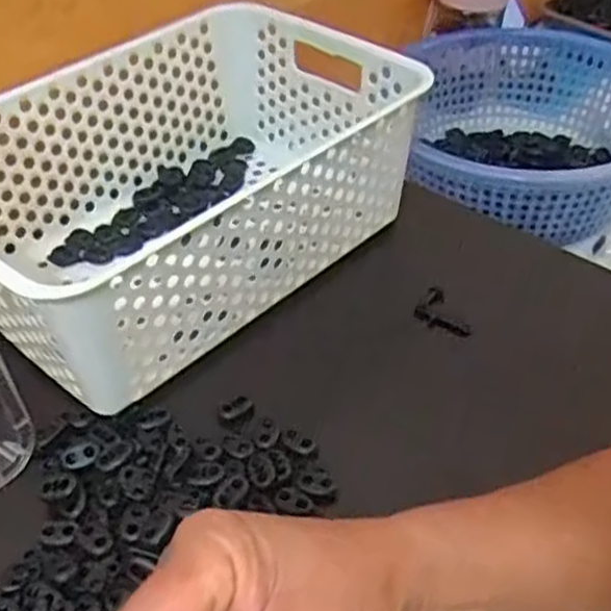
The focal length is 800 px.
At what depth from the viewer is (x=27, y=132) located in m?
0.540

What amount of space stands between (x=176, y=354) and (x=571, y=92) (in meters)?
0.538

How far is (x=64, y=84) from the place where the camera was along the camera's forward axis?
546 mm

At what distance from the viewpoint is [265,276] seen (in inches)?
19.21

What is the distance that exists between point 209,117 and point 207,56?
4.8 centimetres

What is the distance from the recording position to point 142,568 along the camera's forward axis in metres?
0.376

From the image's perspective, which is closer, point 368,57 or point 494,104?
point 368,57

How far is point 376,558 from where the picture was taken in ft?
0.914

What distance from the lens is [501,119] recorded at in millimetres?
856

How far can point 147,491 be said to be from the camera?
40.5 cm

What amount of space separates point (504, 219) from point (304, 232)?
9.75 inches

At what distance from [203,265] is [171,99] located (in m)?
0.231

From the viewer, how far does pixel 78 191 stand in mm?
585

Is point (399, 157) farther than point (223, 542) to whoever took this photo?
Yes

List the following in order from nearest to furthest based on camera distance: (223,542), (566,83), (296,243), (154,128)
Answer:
(223,542)
(296,243)
(154,128)
(566,83)

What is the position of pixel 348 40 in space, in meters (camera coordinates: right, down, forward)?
(0.030, -0.185, 0.554)

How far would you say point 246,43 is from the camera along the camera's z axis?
626 millimetres

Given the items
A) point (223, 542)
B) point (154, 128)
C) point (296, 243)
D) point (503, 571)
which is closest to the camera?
point (223, 542)

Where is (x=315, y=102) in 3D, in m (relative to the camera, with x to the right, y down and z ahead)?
(0.008, -0.157, 0.614)

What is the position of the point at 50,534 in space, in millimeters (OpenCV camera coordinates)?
(-128, 115, 402)

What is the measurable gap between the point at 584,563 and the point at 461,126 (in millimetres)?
628

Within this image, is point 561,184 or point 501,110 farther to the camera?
point 501,110

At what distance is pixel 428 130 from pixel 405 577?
2.062ft
